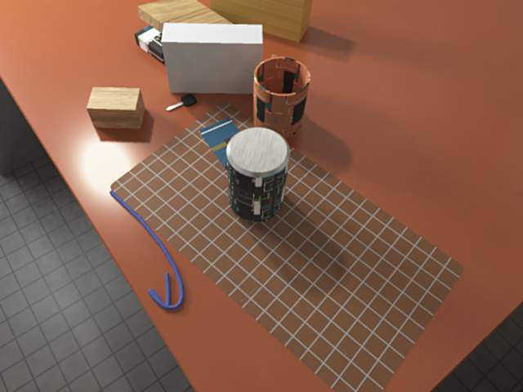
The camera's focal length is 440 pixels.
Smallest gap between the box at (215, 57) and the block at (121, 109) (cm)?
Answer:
5cm.
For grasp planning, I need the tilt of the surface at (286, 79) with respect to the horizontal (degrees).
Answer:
89 deg.
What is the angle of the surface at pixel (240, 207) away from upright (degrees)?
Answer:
0 deg.
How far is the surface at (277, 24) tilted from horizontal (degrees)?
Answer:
90 deg.
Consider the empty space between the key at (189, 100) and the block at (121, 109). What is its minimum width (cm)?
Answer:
3cm.
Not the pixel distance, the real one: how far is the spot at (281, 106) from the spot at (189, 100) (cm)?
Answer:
17cm.
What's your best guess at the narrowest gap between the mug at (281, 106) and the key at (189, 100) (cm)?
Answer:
9cm.
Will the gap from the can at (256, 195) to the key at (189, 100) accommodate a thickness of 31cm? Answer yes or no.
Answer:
No.
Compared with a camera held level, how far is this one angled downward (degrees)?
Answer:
57 deg.
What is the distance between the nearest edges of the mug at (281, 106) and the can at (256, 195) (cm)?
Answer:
7cm.
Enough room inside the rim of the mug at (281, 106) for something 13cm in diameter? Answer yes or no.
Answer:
No.
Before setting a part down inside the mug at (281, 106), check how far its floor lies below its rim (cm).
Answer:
9cm.
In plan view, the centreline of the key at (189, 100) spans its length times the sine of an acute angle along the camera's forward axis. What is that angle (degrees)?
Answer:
34 deg.
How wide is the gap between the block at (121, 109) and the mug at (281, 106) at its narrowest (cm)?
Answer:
17cm.
